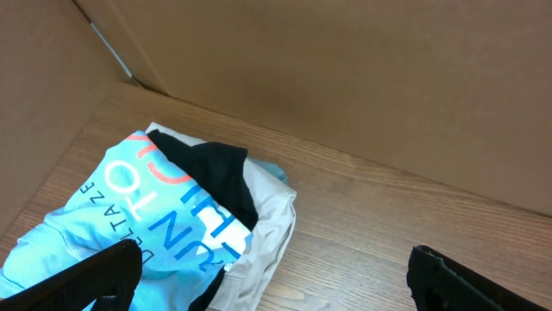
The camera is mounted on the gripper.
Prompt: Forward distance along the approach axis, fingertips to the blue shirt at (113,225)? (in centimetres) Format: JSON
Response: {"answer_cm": 15}

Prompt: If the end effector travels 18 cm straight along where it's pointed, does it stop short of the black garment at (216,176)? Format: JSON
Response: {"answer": true}

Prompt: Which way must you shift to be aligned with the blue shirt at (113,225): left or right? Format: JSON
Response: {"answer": "left"}

